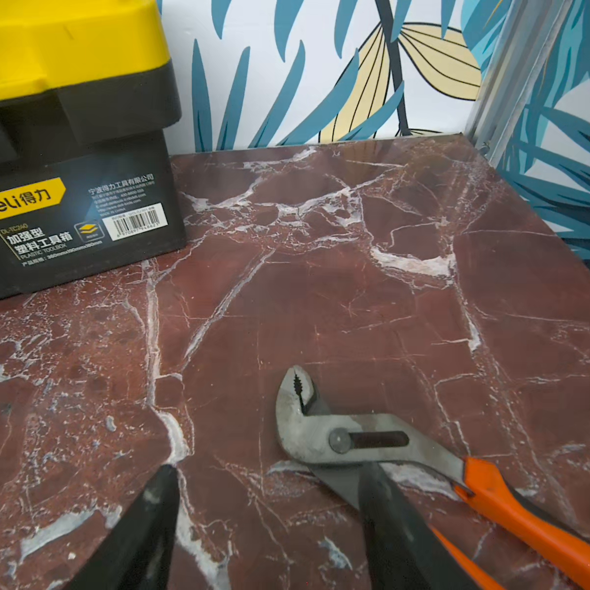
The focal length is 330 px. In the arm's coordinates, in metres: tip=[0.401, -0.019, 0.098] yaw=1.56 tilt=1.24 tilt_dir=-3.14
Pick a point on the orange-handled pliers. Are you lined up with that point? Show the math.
Orange-handled pliers: pixel (344, 438)
Spot straight below the gripper: (274, 540)
Offset right in the picture ~ 0.036 m
Offset up in the picture ~ 0.036 m
Picture right, in the arm's axes = (cos(yaw), sin(yaw)) = (cos(1.56), sin(1.56)) = (0.011, 1.000)
Picture up, in the arm's axes = (-sin(yaw), cos(yaw)) = (-1.000, 0.011)
Move = offset right * picture right + offset up * picture up = 0.036 * (0.011, 1.000) + 0.036 * (-1.000, 0.011) = (-0.036, 0.036) m
Goal = tip + move = (0.401, -0.019) + (-0.036, 0.036) = (0.365, 0.017) m
Length of the move = sqrt((-0.036)**2 + 0.036**2) = 0.051 m
Lined up (within 0.02 m)? 0.051 >= 0.02, so no
